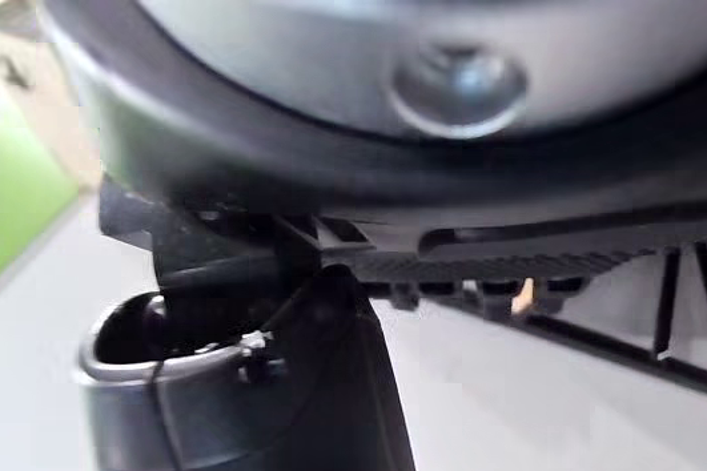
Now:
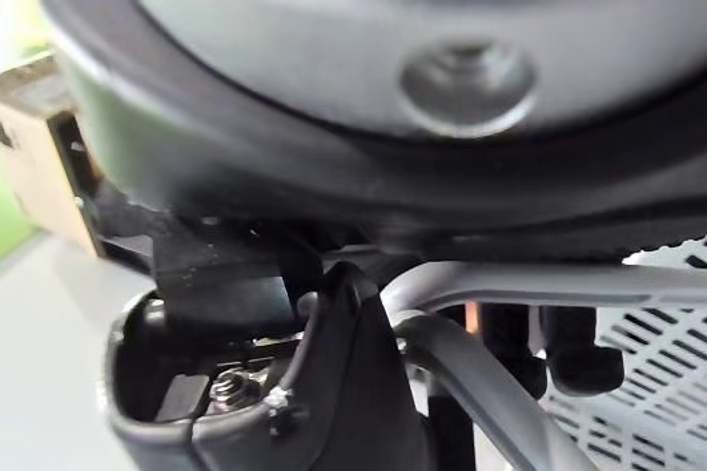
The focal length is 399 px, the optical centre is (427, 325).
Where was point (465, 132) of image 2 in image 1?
moved
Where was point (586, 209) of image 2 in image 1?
on the gripper
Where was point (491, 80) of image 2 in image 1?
moved
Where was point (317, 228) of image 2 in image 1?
on the gripper
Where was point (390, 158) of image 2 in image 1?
moved
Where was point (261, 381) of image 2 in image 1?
moved
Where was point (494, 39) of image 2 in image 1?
moved
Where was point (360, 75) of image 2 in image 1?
moved
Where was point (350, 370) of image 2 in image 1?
on the gripper
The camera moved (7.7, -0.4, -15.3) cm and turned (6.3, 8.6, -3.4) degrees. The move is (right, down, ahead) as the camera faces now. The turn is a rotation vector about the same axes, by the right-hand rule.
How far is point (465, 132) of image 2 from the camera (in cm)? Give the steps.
Match in image 1: it moved, so can't triangulate
Depth ~ 5.3 cm
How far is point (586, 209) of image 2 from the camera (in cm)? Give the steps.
Match in image 1: it moves with the camera, so can't triangulate
Depth ~ 6.1 cm
